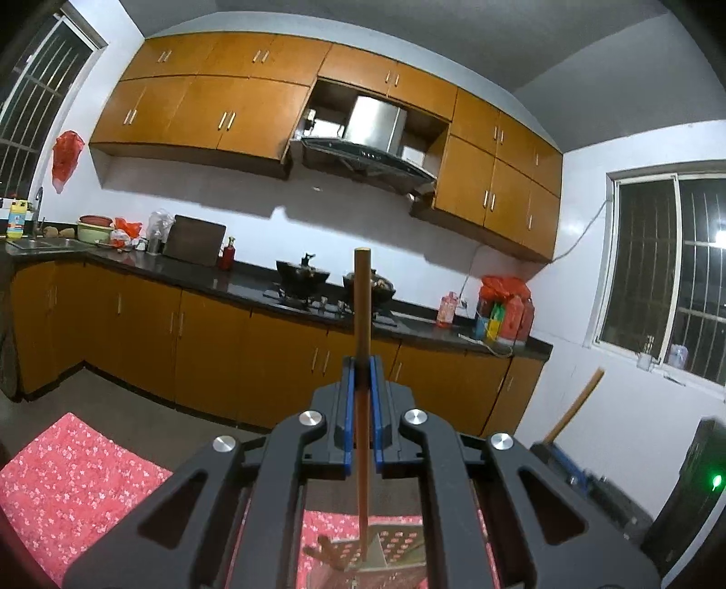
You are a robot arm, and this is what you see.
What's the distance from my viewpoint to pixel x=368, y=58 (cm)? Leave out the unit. 132.6
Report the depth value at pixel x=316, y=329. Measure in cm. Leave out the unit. 131.3
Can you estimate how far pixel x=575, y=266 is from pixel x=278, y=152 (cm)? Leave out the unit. 208.0
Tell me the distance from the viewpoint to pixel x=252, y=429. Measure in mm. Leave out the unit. 1340
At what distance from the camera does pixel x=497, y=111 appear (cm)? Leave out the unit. 154.3
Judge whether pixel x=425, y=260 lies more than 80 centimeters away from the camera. Yes.
